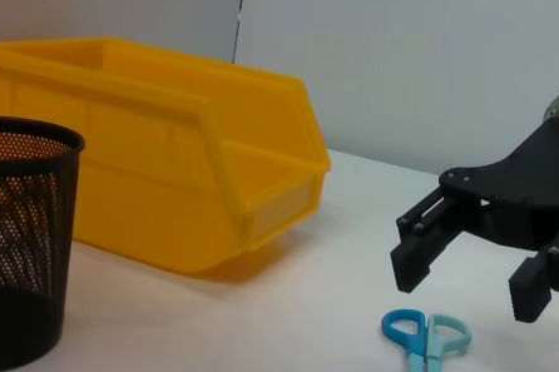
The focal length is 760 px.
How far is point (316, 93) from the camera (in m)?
0.91
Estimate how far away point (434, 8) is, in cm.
85.9
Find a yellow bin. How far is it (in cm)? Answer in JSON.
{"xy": [206, 159], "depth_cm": 46.3}
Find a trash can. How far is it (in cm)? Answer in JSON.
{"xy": [10, 169], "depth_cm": 34.2}
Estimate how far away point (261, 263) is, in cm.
53.3
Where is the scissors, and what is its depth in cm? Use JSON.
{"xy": [425, 347], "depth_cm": 43.4}
